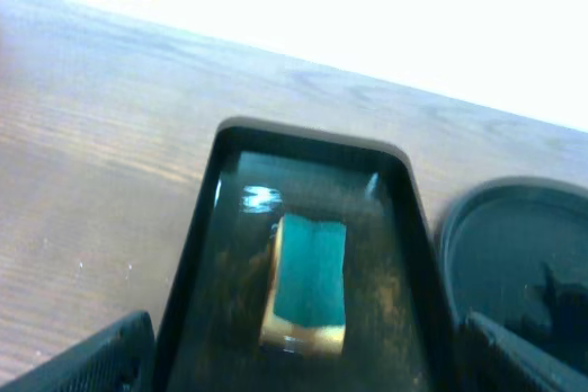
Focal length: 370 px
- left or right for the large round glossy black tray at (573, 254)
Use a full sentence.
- Horizontally, the large round glossy black tray at (573, 254) is offset from the gripper to the right.
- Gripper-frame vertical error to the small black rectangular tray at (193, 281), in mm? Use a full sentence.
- In the gripper's frame, the vertical correction needed to align with the small black rectangular tray at (193, 281) is 95 millimeters down.
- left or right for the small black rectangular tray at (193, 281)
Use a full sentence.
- Horizontally, the small black rectangular tray at (193, 281) is offset from the gripper to the left.
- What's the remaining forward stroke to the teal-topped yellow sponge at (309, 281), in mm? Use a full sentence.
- The remaining forward travel before the fingers are even with the teal-topped yellow sponge at (309, 281) is 133 millimeters.
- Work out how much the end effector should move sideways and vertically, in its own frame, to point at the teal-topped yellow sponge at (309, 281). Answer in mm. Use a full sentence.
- In the gripper's frame, pointing the fingers straight at the teal-topped yellow sponge at (309, 281) calls for a shift of 3 millimeters right and 87 millimeters down.
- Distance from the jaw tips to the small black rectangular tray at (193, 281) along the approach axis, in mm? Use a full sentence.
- The along-axis distance from the fingertips to the small black rectangular tray at (193, 281) works out to 142 millimeters.
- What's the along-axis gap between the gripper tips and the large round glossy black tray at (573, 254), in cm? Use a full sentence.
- In the gripper's forward direction, the gap from the tips to the large round glossy black tray at (573, 254) measures 23.9 centimeters.
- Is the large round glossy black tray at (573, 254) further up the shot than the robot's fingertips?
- Yes.
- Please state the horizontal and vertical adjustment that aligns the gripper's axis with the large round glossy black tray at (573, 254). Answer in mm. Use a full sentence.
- The sideways and vertical offset from the gripper's axis to the large round glossy black tray at (573, 254) is 274 millimeters right and 136 millimeters down.
